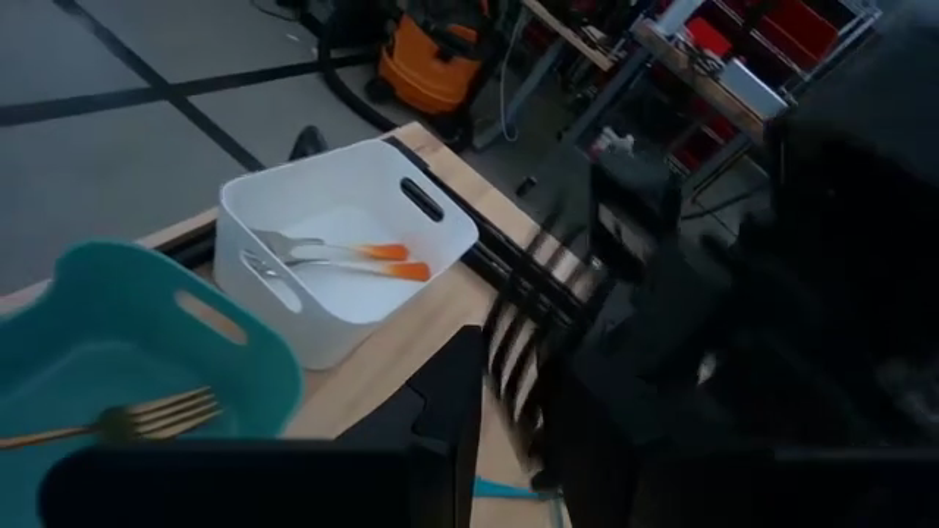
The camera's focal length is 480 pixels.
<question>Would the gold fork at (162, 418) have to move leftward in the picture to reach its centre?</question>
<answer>no</answer>
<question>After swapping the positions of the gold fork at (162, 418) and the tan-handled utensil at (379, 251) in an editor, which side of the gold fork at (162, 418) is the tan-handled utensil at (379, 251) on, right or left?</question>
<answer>left</answer>
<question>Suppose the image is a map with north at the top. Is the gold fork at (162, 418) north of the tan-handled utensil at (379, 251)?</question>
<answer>no</answer>
